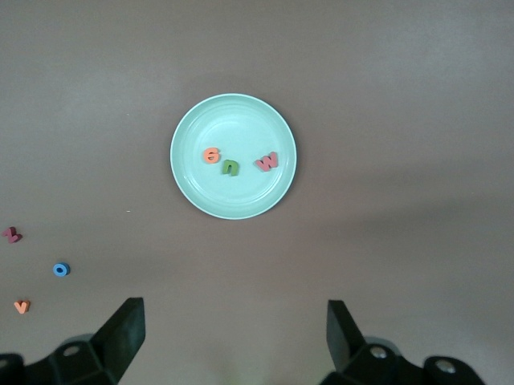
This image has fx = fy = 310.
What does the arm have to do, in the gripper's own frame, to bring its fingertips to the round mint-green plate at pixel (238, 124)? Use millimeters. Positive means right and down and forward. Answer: [-19, -130, 349]
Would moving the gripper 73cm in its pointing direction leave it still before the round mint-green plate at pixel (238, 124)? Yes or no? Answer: no
